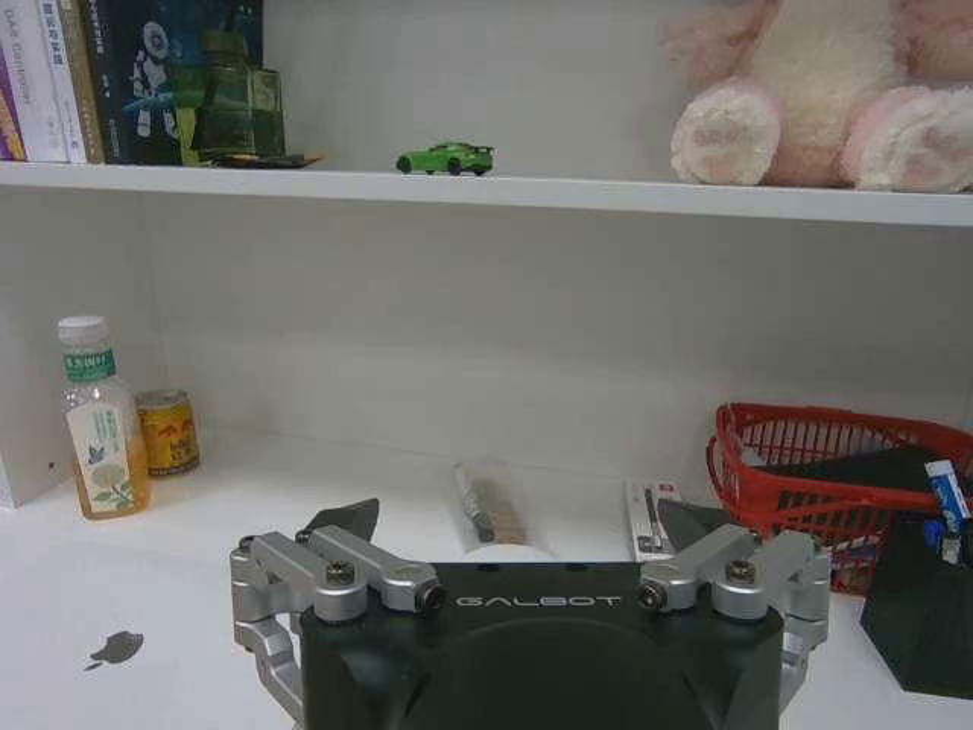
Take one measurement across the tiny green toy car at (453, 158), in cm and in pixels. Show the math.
True size ≈ 7.9 cm
Opposite edges: (397, 158), (493, 158)
Size in the image = 493 - 397 = 96 px
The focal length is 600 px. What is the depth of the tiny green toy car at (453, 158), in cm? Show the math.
Depth = focal length · true size / size in the image = 600 · 7.9 / 96 = 49.4 cm
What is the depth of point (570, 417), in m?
0.711
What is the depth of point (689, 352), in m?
0.656
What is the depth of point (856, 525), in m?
0.496
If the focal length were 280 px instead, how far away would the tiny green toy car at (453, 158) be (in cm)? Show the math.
Depth = focal length · true size / size in the image = 280 · 7.9 / 96 = 23.0 cm
